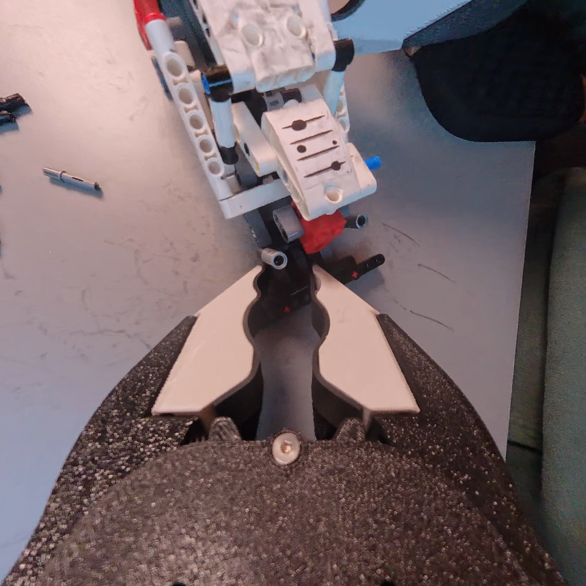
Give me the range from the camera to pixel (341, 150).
9.1 cm
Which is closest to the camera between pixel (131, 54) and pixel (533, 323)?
pixel (131, 54)
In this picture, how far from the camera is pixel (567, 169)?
22.8 cm
